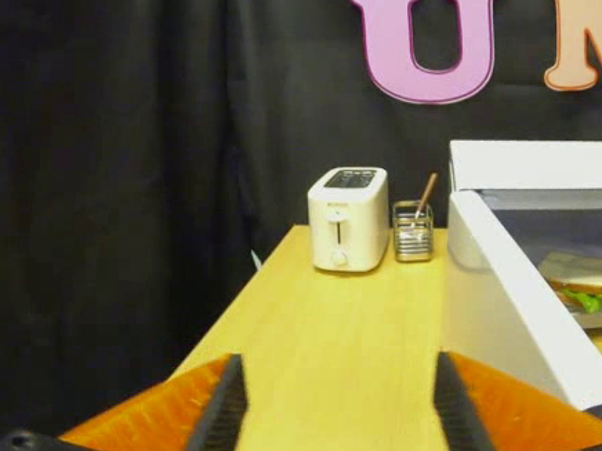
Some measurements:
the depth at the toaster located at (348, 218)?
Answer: 72.5 centimeters.
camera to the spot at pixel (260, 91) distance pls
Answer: 92.9 centimeters.
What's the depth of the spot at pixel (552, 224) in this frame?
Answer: 58.5 centimeters.
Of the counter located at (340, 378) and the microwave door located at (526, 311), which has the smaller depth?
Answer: The microwave door.
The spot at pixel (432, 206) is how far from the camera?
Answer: 93.0 centimeters.
